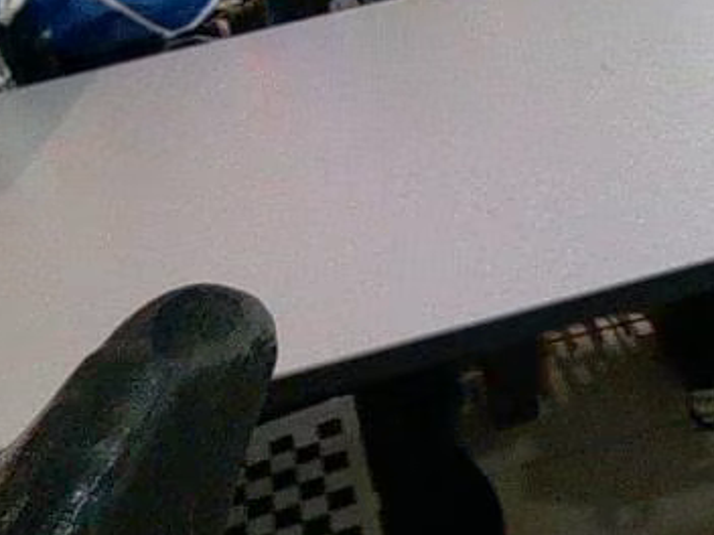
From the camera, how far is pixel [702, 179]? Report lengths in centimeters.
39.4 centimeters
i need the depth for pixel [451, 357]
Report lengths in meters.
0.352 meters
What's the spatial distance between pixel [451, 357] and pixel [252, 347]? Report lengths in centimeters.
26.3 centimeters
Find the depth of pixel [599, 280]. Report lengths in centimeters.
34.5 centimeters
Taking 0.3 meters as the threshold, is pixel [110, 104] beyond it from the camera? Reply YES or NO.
YES
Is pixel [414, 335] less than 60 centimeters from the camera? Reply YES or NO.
YES
